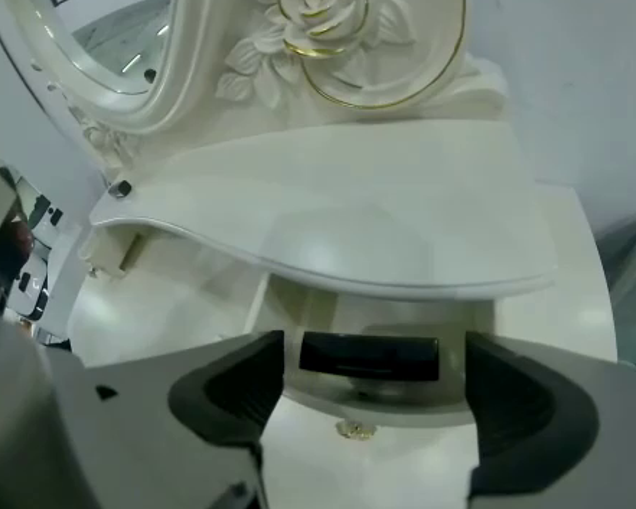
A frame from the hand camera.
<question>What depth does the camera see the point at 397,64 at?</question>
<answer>Close to 10.5 cm.</answer>
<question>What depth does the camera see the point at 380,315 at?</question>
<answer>Close to 16.5 cm.</answer>
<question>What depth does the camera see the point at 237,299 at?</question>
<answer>Close to 23.6 cm.</answer>
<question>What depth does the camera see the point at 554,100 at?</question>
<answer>Close to 8.2 cm.</answer>
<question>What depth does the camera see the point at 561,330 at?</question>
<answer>Close to 10.3 cm.</answer>
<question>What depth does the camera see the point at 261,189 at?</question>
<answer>Close to 16.4 cm.</answer>
